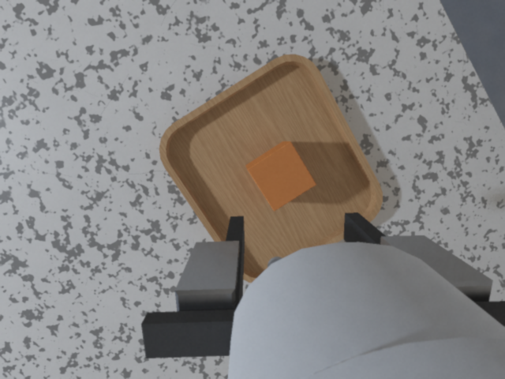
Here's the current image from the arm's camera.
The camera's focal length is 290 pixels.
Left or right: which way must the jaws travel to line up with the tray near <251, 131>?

left

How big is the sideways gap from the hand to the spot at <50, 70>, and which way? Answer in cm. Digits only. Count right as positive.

-21.3

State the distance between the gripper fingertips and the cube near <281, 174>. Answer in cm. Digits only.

9.8

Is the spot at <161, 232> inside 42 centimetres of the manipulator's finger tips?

yes

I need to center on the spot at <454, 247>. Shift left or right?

right

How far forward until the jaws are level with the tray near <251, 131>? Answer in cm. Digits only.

14.3

